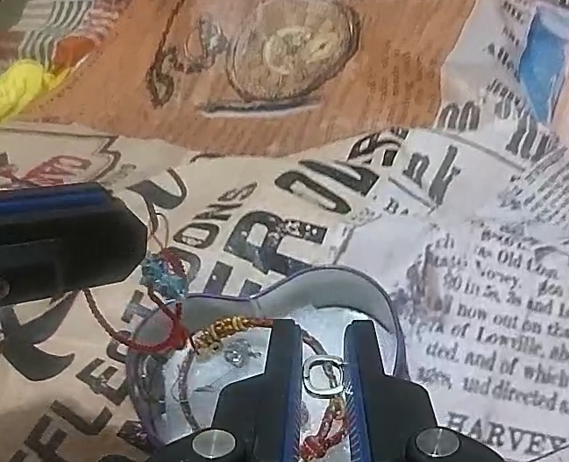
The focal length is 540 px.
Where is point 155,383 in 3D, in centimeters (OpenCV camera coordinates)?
(-4.9, 5.8, 19.7)

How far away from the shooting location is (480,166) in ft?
1.088

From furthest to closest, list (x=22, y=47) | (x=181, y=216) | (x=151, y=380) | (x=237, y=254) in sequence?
(x=22, y=47) → (x=181, y=216) → (x=237, y=254) → (x=151, y=380)

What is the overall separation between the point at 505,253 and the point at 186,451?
0.643 ft

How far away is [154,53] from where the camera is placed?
0.536m

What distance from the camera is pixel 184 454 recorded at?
0.260ft

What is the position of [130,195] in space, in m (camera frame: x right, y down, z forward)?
(-0.094, -0.021, 0.322)

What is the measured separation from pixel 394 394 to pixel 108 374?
160 millimetres

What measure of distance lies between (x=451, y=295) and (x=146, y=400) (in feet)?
0.435

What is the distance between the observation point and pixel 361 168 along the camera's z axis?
30.2 cm

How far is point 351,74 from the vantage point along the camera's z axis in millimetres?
447

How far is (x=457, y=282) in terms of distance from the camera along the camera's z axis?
0.228 m

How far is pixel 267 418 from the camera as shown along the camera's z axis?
93 mm

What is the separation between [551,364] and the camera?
0.649 ft

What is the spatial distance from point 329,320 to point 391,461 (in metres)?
0.120

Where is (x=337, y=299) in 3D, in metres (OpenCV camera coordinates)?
(0.020, 0.026, 0.203)

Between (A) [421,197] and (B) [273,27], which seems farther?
(B) [273,27]

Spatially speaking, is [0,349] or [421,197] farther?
[421,197]

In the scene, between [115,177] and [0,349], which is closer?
[0,349]

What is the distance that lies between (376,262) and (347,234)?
1.9cm

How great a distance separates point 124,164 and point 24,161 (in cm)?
8.8

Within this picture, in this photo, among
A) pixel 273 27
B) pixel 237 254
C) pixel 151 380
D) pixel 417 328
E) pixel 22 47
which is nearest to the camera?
pixel 151 380

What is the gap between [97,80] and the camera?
0.547 meters
